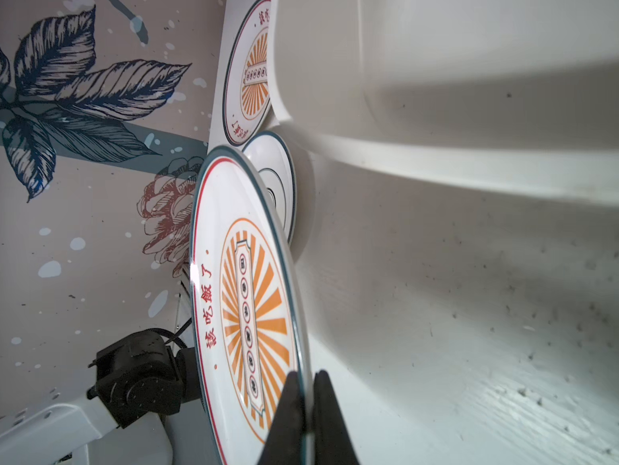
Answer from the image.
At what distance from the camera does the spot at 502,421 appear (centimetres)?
13.4 centimetres
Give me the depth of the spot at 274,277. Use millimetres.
123 millimetres
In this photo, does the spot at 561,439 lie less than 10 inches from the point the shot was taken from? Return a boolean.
True
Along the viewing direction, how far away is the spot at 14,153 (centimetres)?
44.3 centimetres
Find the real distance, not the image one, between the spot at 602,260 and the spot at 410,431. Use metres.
0.134 metres
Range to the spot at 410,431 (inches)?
6.7 inches
